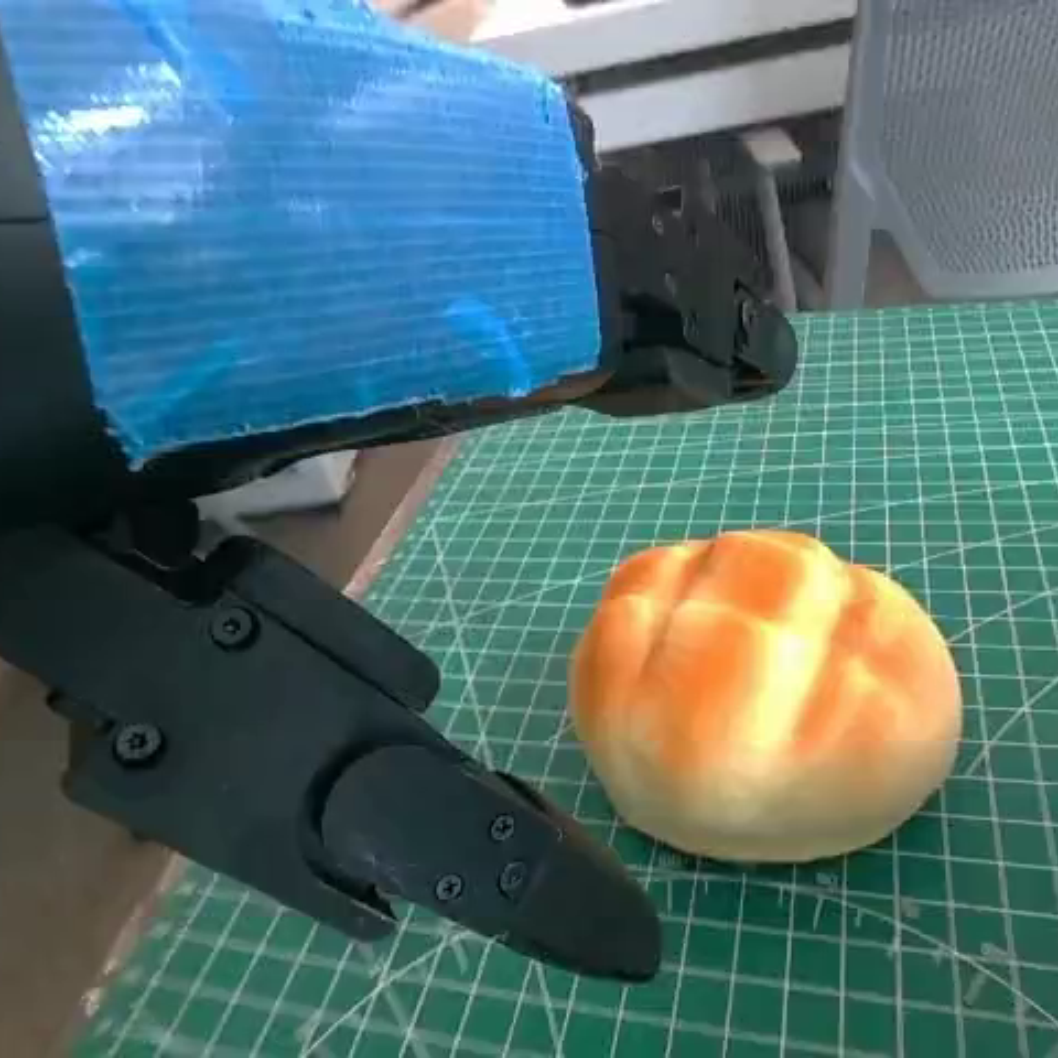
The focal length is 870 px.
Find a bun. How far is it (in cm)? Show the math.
Location: (765, 686)
Opposite edges: (569, 696), (962, 696)
Apparent span = 962 - 569 = 393 px
Real span ≈ 7.6 cm
Distance from the camera = focal length · real span / apparent span = 870 · 7.6 / 393 = 16.8 cm
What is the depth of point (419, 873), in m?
0.086
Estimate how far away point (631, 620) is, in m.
0.171
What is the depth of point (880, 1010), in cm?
14.6
